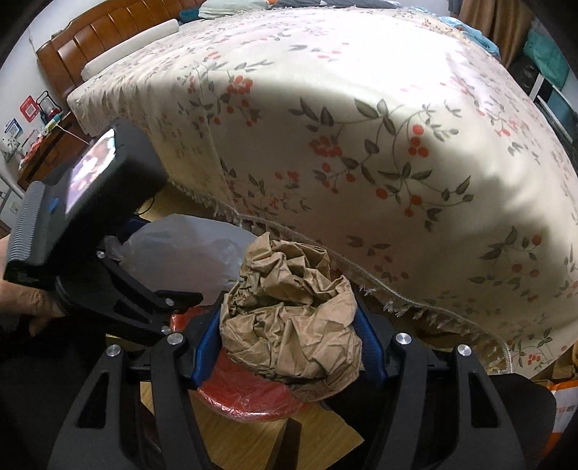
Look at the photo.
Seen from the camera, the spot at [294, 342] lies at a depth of 7.7 cm.
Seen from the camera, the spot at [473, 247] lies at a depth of 12.9 cm.
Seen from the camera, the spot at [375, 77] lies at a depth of 12.6 cm.
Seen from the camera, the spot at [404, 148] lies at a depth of 12.2 cm.
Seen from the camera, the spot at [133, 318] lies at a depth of 11.0 cm.
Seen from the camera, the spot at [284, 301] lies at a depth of 9.0 cm.
